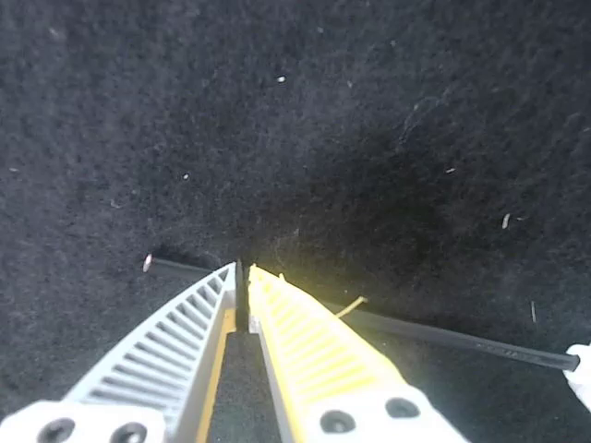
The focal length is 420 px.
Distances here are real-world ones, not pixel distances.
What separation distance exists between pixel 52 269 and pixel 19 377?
0.042m

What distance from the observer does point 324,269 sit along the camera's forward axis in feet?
0.371

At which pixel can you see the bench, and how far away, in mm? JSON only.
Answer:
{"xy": [388, 111], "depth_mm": 96}

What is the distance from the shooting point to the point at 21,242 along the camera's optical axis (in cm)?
10.8

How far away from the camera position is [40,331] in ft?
0.395

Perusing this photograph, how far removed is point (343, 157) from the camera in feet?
0.329

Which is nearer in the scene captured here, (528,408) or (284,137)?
(284,137)

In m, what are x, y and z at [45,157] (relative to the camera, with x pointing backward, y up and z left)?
(-0.098, 0.014, 0.056)

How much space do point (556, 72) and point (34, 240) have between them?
131 millimetres

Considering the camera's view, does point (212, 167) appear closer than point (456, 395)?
Yes

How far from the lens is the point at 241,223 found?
0.107m

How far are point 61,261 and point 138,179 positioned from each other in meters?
0.033

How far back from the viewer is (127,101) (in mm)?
93

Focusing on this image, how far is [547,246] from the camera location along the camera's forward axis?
0.369 feet

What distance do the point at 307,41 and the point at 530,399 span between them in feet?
0.431

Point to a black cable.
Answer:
(443,337)

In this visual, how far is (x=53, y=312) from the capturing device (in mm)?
118

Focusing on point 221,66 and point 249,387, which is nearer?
point 221,66

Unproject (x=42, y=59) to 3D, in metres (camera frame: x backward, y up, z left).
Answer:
(-0.090, 0.033, 0.051)
